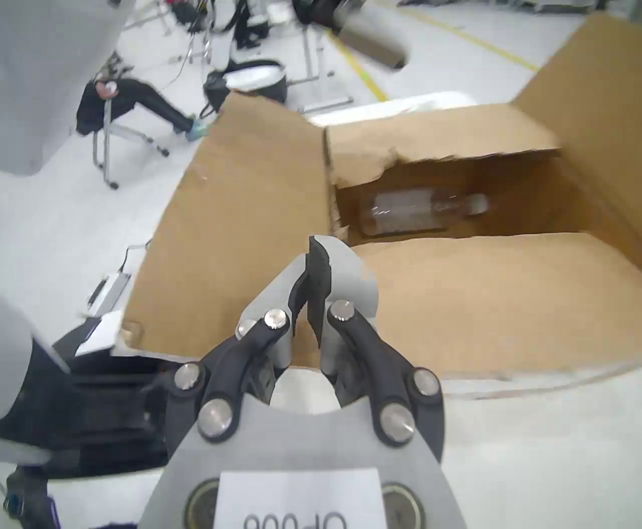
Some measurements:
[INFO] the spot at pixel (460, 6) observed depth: 3366 mm
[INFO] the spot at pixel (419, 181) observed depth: 341 mm
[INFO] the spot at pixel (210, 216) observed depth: 170 mm
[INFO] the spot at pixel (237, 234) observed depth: 171 mm
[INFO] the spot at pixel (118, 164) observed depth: 2050 mm
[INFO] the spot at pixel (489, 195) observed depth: 302 mm
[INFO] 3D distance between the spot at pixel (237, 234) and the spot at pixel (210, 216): 23 mm
